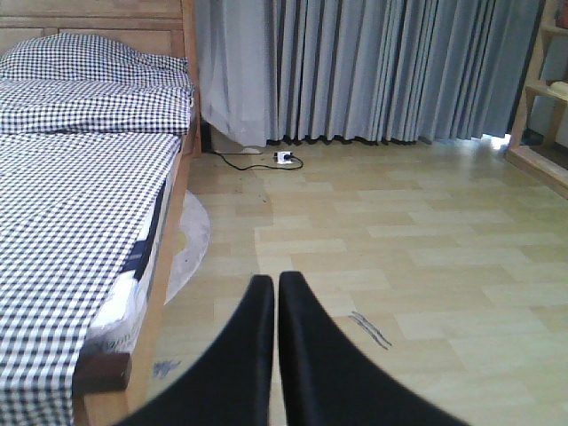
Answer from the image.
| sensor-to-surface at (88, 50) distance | 2.20 m |
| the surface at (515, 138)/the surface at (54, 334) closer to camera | the surface at (54, 334) |
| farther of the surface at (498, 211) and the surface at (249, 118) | the surface at (249, 118) |
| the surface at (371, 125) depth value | 2.97 m |
